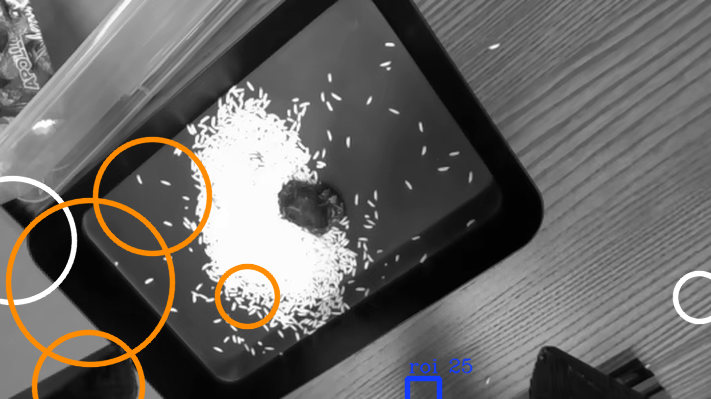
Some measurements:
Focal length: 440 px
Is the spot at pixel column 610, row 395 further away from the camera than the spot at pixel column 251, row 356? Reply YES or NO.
NO

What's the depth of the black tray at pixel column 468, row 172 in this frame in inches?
around 11.1 inches

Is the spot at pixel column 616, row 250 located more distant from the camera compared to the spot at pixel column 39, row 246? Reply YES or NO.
YES

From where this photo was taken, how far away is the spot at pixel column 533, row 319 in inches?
around 12.2 inches

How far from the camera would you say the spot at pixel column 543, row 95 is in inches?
around 10.8 inches

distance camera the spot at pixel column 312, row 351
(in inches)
around 11.9 inches

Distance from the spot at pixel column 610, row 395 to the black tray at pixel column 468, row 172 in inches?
around 8.6 inches

